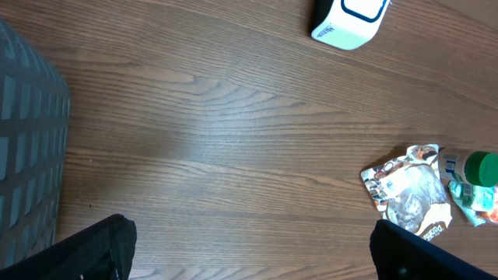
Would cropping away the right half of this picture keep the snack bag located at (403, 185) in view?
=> No
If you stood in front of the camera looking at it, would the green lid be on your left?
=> Yes
